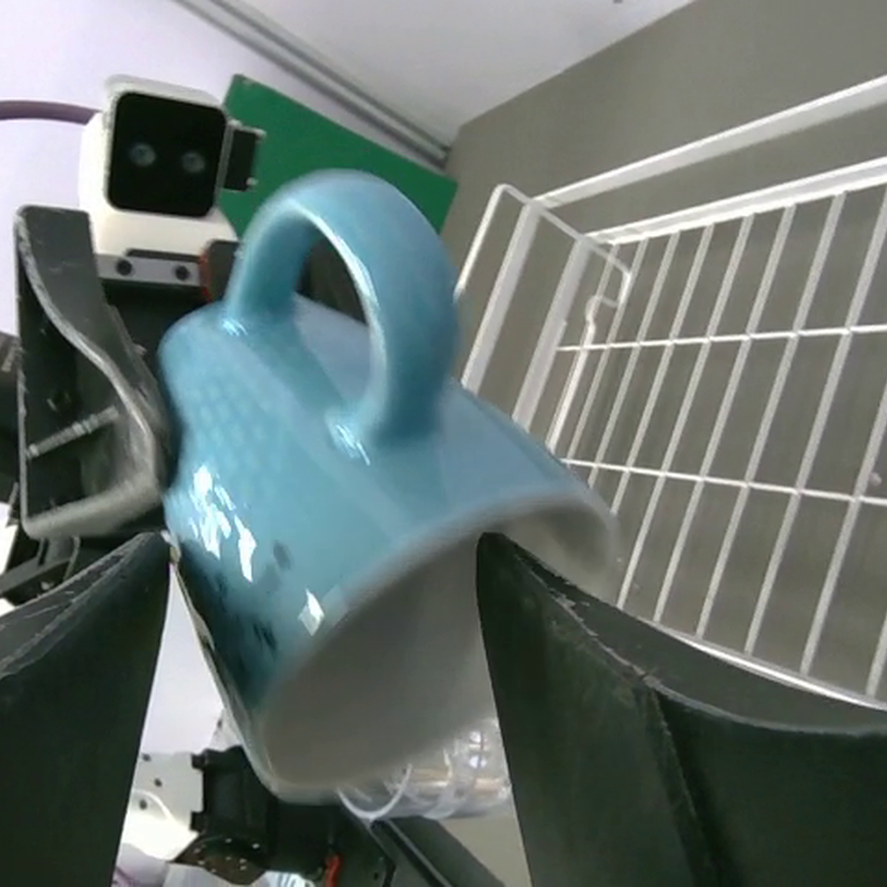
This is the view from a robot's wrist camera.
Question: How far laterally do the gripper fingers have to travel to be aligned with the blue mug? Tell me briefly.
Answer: Something like 4 mm to the right.

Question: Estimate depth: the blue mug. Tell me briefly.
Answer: 120 mm, roughly.

